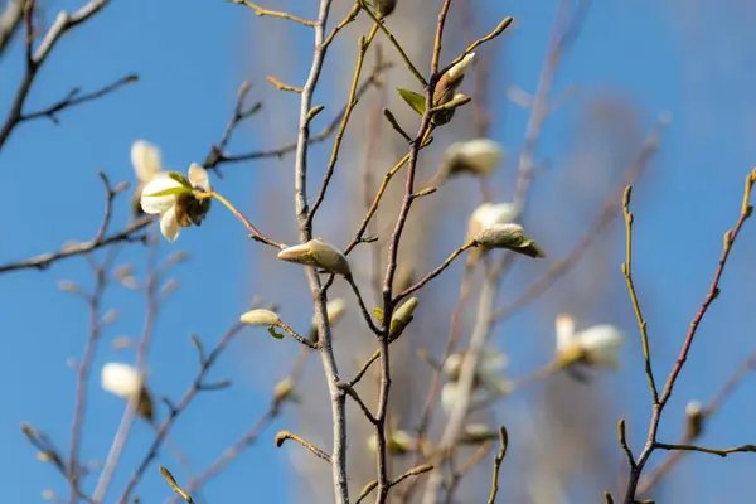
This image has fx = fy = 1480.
### I'd like the distance from the camera to the slender branch located at (x=635, y=299). Give it in cm.
82.3 cm.

### What's the camera depth reading for the open magnolia flower located at (x=178, y=199), in cm?
90.1 cm.

### What's the depth of the dry bud casing located at (x=318, y=256) in this frame, in cm?
75.3 cm.

### From where the camera stands, is the point at (x=131, y=383) or the thin twig located at (x=303, y=442) closer?
The thin twig located at (x=303, y=442).

### Give an estimate of the distance between the thin twig located at (x=303, y=442) and the slender branch located at (x=635, y=299). Give it in cm.
20.1 cm.

### I'd like to know the distance between the dry bud casing located at (x=318, y=256) and the open magnolia flower located at (x=178, y=199). Give it in cm.
17.8 cm.

